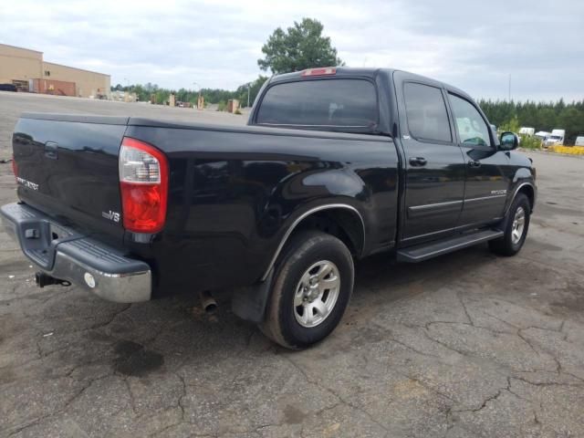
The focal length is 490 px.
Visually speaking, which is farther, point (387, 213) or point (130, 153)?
point (387, 213)

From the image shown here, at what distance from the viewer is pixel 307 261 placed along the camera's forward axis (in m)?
3.02

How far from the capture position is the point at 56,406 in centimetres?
250

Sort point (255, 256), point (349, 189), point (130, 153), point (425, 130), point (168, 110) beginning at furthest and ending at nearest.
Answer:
point (168, 110) → point (425, 130) → point (349, 189) → point (255, 256) → point (130, 153)

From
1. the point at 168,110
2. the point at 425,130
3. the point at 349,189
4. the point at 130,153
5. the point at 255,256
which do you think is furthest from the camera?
the point at 168,110

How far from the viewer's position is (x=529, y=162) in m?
5.89

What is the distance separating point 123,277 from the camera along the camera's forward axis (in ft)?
7.62

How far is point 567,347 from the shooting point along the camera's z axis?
11.4ft

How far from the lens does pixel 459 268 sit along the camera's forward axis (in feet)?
17.2

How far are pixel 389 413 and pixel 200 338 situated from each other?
4.50 ft

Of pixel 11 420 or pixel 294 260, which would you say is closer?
pixel 11 420

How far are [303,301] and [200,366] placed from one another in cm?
76

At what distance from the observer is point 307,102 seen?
14.3ft

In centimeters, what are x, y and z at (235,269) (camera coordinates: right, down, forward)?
(-31, 28, 270)

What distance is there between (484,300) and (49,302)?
363 centimetres

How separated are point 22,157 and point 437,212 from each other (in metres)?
3.24

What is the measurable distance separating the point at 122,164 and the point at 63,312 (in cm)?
179

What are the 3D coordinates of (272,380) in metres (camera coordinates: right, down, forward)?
(-0.11, 0.95, 2.85)

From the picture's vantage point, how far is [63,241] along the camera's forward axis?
2.64 meters

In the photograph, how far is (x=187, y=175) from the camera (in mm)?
2365

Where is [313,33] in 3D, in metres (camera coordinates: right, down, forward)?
(3.29, -28.47, 74.62)

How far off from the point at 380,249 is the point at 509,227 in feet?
8.48

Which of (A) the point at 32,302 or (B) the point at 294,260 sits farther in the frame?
(A) the point at 32,302
